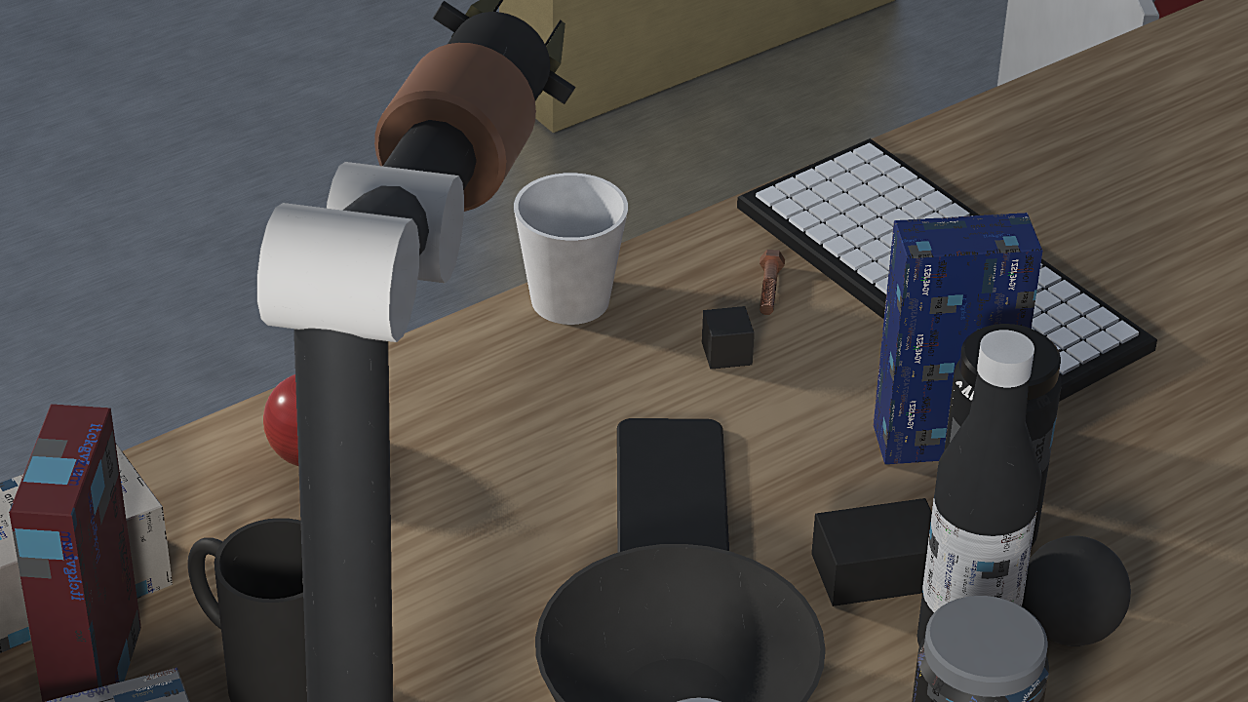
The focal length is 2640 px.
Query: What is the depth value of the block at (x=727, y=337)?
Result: around 1.80m
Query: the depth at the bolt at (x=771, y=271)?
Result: around 1.88m
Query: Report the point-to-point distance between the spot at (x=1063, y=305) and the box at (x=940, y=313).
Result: around 0.21m
